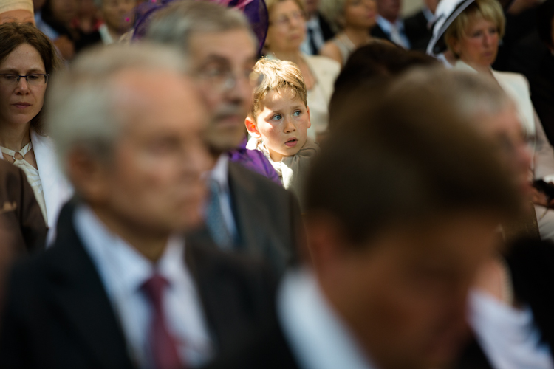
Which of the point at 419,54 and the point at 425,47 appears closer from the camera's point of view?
the point at 419,54

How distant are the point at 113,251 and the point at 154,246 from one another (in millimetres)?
109

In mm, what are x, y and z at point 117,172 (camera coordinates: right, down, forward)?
(-341, -26, 2707)

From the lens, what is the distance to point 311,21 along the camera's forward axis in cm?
1173

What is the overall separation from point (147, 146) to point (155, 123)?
5cm

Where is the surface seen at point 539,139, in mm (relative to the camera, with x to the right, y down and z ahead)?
(1760, -300, 8477)

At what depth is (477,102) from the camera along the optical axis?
2914mm

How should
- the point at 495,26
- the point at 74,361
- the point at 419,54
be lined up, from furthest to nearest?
the point at 495,26, the point at 419,54, the point at 74,361

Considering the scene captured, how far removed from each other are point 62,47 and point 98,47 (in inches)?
250

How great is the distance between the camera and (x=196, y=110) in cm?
281

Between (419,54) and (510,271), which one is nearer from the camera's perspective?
(510,271)

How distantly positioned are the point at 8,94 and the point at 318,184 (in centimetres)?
439

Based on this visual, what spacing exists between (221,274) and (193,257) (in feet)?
0.25

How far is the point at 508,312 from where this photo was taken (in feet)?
9.96

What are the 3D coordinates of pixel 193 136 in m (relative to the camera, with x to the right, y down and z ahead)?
(-0.18, -0.10, 2.76)

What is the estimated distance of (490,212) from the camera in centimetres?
153

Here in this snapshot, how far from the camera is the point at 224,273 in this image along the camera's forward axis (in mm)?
2889

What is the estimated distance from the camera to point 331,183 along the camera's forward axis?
5.10ft

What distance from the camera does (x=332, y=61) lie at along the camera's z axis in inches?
361

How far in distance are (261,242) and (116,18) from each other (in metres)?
6.58

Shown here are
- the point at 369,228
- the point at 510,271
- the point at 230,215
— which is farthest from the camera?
the point at 230,215

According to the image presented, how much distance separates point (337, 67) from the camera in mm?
9094

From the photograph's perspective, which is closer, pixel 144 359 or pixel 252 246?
pixel 144 359
